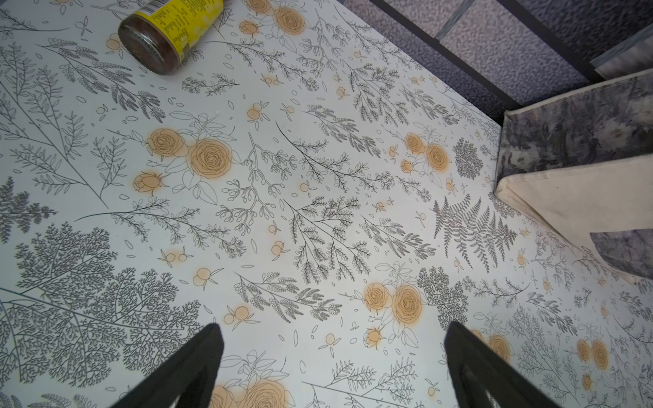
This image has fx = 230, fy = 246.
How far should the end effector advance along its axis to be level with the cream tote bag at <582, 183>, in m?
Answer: approximately 0.199 m
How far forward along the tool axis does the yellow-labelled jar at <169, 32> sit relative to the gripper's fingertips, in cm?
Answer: approximately 18.0 cm
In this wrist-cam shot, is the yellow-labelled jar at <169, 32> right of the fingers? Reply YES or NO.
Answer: NO
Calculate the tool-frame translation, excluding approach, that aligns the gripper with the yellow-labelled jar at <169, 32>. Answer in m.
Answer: left by 0.140 m, up by 0.122 m
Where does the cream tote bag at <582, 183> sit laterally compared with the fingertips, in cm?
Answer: right by 31.1 cm
